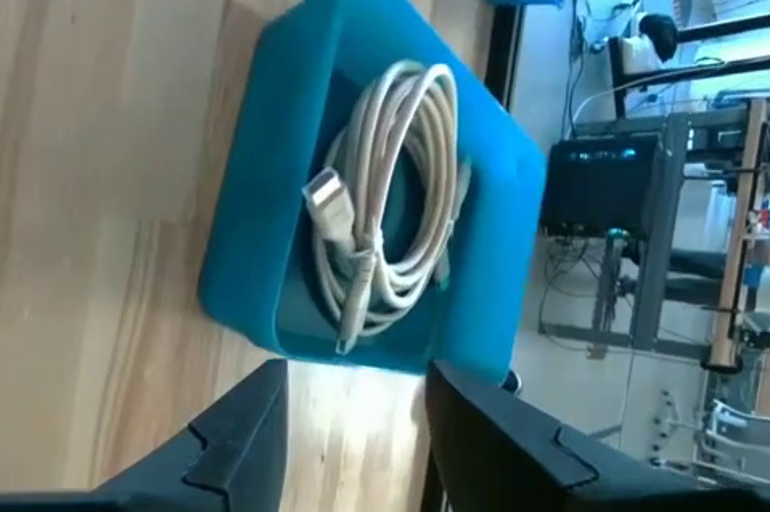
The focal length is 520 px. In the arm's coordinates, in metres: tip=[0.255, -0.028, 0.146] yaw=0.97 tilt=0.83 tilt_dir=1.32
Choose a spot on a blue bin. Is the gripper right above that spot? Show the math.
Blue bin: pixel (328, 47)
Going straight down, the gripper lands at: (67, 305)
Gap right in the image ≈ 0.092 m
Gap up in the image ≈ 0.113 m
Image right, in the arm's axes = (cos(yaw), sin(yaw)) = (cos(0.97), sin(0.97)) = (0.565, 0.825)
Image up, in the arm's axes = (-sin(yaw), cos(yaw)) = (-0.825, 0.565)
Move = gap right × image right + gap up × image up = 0.092 × (0.565, 0.825) + 0.113 × (-0.825, 0.565) = (-0.041, 0.140) m
Target = tip + move = (0.255, -0.028) + (-0.041, 0.140) = (0.214, 0.112) m
Length of the move = √((-0.041)² + 0.140²) = 0.146 m
Lined up (within 0.02 m)? 0.146 ≥ 0.02, so no
